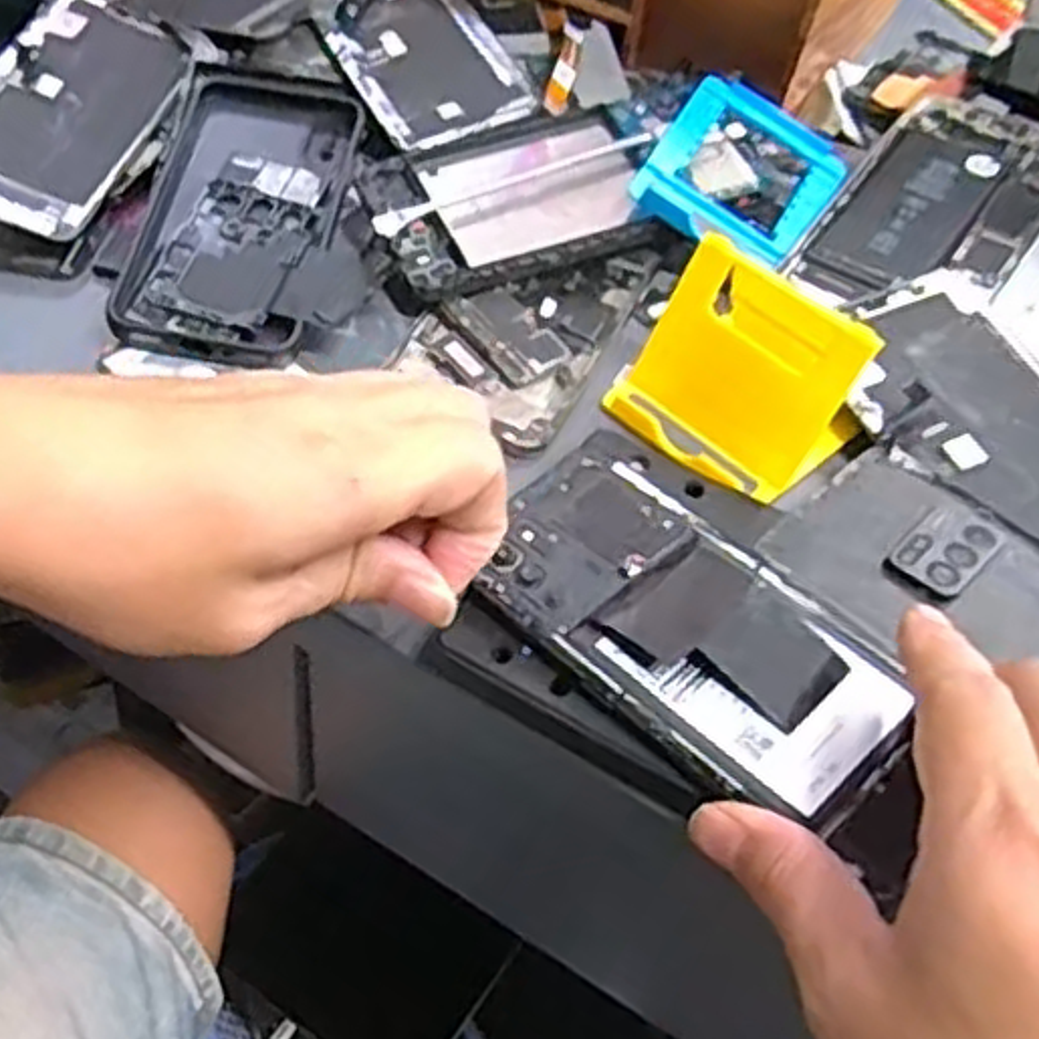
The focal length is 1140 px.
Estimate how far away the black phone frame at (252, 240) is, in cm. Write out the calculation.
Edge pixels: (233, 75), (233, 366)
Physical size across the line of sight ~ 11.7 cm
Size in pixels = 366 - 75 = 291 px
Distance from the camera = focal length * physical size / size in pixels = 1140 * 11.7 / 291 = 45.8 cm
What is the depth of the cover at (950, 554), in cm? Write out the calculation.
Edge pixels: (979, 514), (912, 591)
Physical size across the line of sight ~ 3.2 cm
Size in pixels = sqrt((979 - 912)**2 + (591 - 514)**2) = 102 px
Distance from the camera = focal length * physical size / size in pixels = 1140 * 3.2 / 102 = 35.8 cm
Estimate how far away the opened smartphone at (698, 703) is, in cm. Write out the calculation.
Edge pixels: (511, 510), (918, 828)
Physical size across the line of sight ~ 15.0 cm
Size in pixels = sqrt((918 - 511)**2 + (828 - 510)**2) = 517 px
Distance from the camera = focal length * physical size / size in pixels = 1140 * 15.0 / 517 = 33.1 cm
